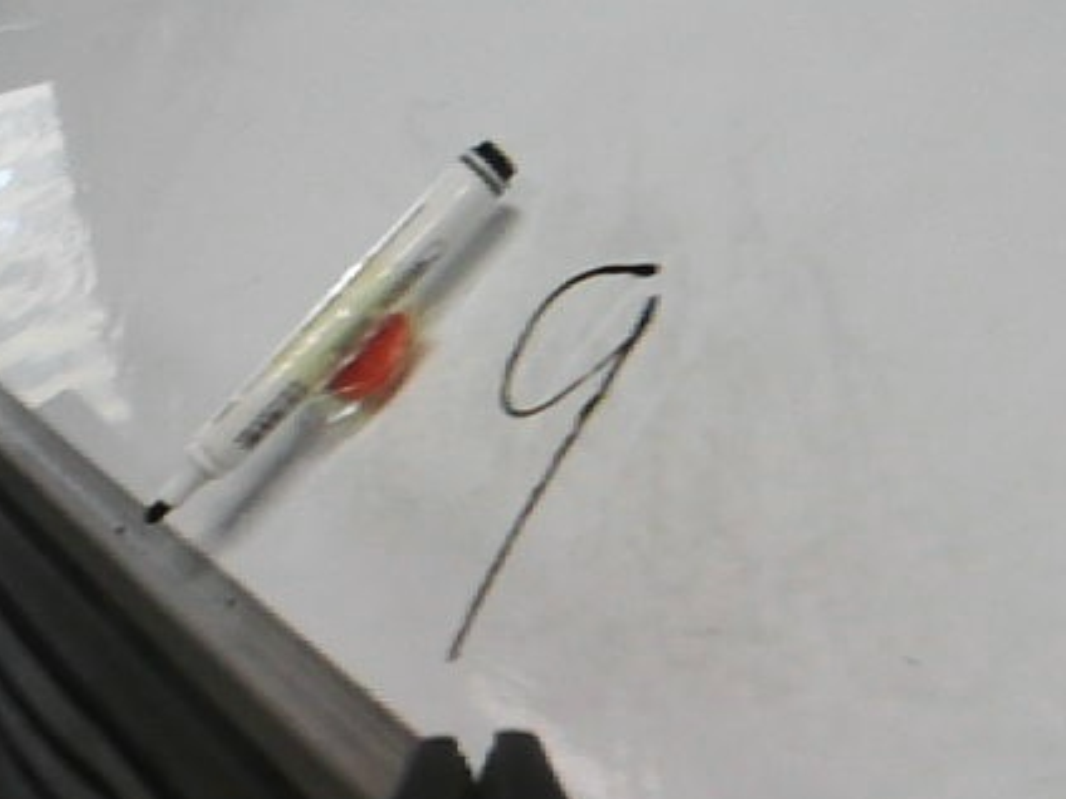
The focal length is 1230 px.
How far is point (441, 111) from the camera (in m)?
0.386
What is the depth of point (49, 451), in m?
0.436
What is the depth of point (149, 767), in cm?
47.2
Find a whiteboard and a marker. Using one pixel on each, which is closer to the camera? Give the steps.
Whiteboard: pixel (876, 614), depth: about 23.9 cm
Marker: pixel (456, 207), depth: about 33.5 cm
Depths: 23.9 < 33.5
Closer: whiteboard
